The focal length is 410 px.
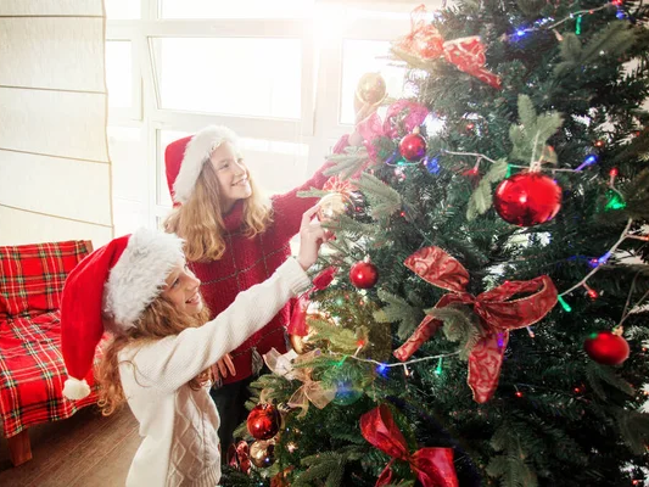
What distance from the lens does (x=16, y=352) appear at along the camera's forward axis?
195 cm

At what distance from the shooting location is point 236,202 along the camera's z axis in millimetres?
1492

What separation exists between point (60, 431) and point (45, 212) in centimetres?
135

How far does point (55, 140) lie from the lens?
2.47m

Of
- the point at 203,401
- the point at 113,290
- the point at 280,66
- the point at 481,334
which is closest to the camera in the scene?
the point at 481,334

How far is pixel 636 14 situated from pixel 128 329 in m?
1.26

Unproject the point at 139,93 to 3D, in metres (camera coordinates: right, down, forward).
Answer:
(-1.16, -0.95, 2.59)

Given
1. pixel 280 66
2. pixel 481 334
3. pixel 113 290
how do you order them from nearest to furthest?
1. pixel 481 334
2. pixel 113 290
3. pixel 280 66

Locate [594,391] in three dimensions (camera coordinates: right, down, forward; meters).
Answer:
(0.44, 0.24, 0.64)

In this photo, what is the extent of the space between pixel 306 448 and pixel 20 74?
279 cm

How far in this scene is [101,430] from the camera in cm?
208

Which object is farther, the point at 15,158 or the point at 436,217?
the point at 15,158

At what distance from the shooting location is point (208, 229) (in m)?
1.39

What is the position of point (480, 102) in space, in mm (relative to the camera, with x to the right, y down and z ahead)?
(274, -247, 705)

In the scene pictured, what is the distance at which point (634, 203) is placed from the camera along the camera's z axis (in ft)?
1.78

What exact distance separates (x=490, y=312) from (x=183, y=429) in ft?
2.97

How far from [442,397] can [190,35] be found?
2396 mm

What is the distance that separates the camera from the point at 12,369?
1.83 meters

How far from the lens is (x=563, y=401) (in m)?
0.63

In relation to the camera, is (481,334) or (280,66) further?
(280,66)

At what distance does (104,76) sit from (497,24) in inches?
87.5

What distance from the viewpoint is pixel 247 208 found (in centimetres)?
146

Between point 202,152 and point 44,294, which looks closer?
point 202,152
